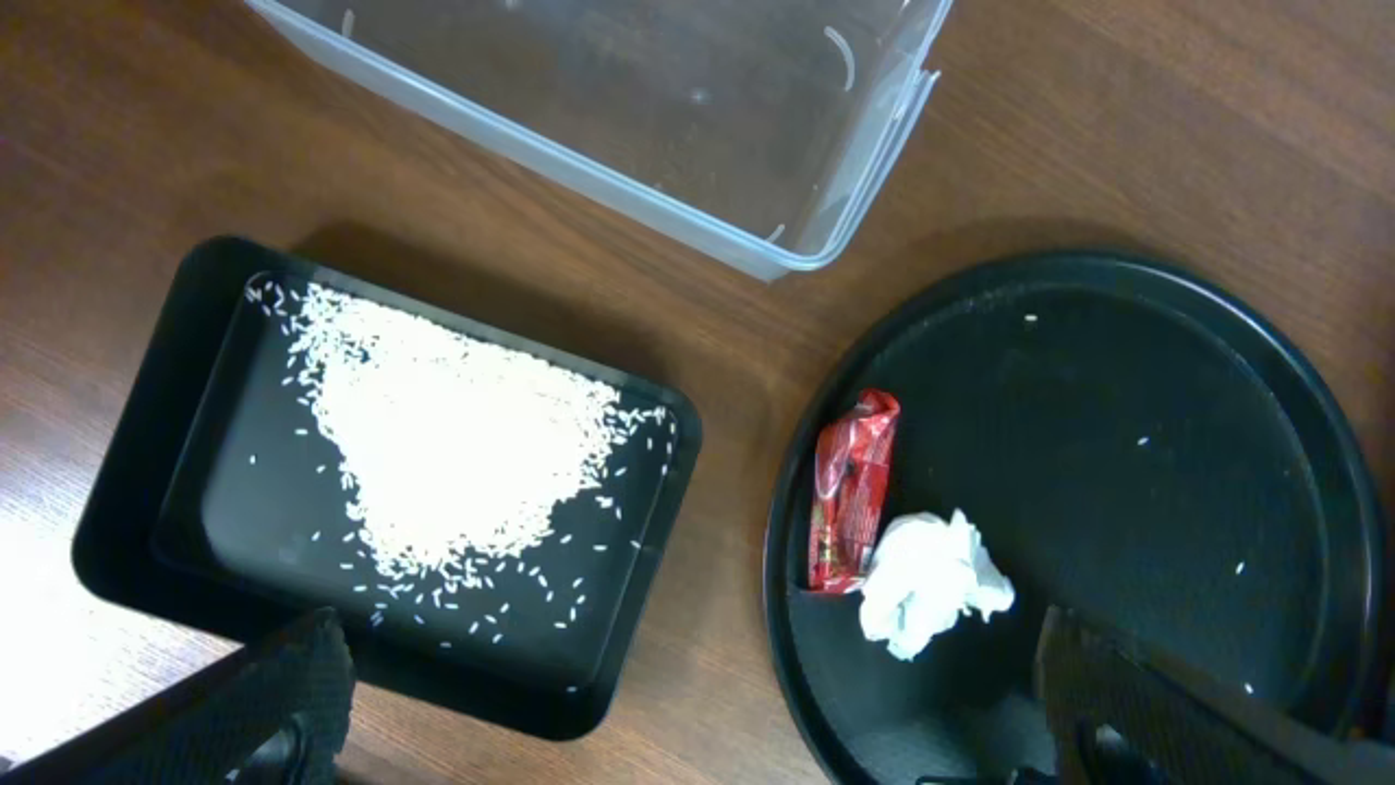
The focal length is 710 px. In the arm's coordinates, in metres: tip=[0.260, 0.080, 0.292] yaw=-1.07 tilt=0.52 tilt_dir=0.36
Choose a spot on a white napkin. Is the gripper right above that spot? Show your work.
White napkin: pixel (938, 578)
Going straight down, the gripper lands at: (655, 483)
Error right in the image ≈ 0.148 m
Error up in the image ≈ -0.048 m
Image right, in the arm's axes = (cos(yaw), sin(yaw)) = (cos(-1.07), sin(-1.07)) = (0.480, -0.877)
Image up, in the arm's axes = (-sin(yaw), cos(yaw)) = (0.877, 0.480)
Move = error right × image right + error up × image up = 0.148 × (0.480, -0.877) + (-0.048) × (0.877, 0.480) = (0.029, -0.153) m
New position = tip + move = (0.260, 0.080) + (0.029, -0.153) = (0.289, -0.073) m
Length of the move = √(0.029² + (-0.153)²) = 0.156 m
Lined up (within 0.02 m)? 0.156 ≥ 0.02, so no
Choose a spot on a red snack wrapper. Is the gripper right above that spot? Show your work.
Red snack wrapper: pixel (855, 439)
Going straight down, the gripper lands at: (655, 483)
Error right in the image ≈ 0.105 m
Error up in the image ≈ 0.026 m
Image right, in the arm's axes = (cos(yaw), sin(yaw)) = (cos(-1.07), sin(-1.07)) = (0.480, -0.877)
Image up, in the arm's axes = (-sin(yaw), cos(yaw)) = (0.877, 0.480)
Move = error right × image right + error up × image up = 0.105 × (0.480, -0.877) + 0.026 × (0.877, 0.480) = (0.073, -0.080) m
New position = tip + move = (0.260, 0.080) + (0.073, -0.080) = (0.333, 0.000) m
Length of the move = √(0.073² + (-0.080)²) = 0.108 m
Lined up (within 0.02 m)? 0.108 ≥ 0.02, so no
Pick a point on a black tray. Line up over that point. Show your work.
Black tray: pixel (197, 552)
Going straight down, the gripper lands at: (655, 483)
Error right in the image ≈ -0.243 m
Error up in the image ≈ -0.038 m
Image right, in the arm's axes = (cos(yaw), sin(yaw)) = (cos(-1.07), sin(-1.07)) = (0.480, -0.877)
Image up, in the arm's axes = (-sin(yaw), cos(yaw)) = (0.877, 0.480)
Move = error right × image right + error up × image up = -0.243 × (0.480, -0.877) + (-0.038) × (0.877, 0.480) = (-0.150, 0.195) m
New position = tip + move = (0.260, 0.080) + (-0.150, 0.195) = (0.110, 0.275) m
Length of the move = √((-0.150)² + 0.195²) = 0.246 m
Lined up already (within 0.02 m)? 0.246 ≥ 0.02, so no
